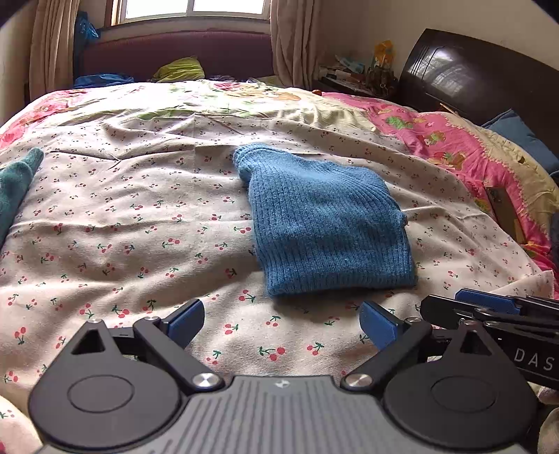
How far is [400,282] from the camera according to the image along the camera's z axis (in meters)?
0.247

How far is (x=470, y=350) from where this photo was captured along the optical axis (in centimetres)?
7.4

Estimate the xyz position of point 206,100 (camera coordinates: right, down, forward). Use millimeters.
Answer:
(-226, -426, 674)

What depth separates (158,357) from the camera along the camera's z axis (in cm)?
7.0

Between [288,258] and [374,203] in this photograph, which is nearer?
[288,258]

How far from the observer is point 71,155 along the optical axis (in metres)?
0.332

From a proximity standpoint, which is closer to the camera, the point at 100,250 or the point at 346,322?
the point at 346,322

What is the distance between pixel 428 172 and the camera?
1.628ft

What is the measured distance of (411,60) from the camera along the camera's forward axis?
1122mm

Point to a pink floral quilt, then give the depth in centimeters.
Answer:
(454, 140), 63.6 centimeters

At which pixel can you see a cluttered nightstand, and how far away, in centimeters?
(353, 77), 147.5 centimeters

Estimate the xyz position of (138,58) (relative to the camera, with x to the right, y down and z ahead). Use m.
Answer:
(-1.120, -1.441, 1.418)

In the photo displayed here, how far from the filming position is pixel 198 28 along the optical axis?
1.499 metres

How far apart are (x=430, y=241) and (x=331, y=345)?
0.245 meters

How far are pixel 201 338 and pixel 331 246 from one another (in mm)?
140

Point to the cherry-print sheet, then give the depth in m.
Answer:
(140, 217), 0.274 m

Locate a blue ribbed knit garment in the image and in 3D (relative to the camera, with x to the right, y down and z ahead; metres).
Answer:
(325, 224), at (0.042, -0.018, 0.251)

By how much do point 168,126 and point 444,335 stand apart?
0.590 meters

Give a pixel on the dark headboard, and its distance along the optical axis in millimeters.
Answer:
(472, 70), 752 millimeters

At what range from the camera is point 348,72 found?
5.327 ft

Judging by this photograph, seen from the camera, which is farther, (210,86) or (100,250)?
(210,86)

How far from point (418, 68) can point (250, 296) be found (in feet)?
5.107
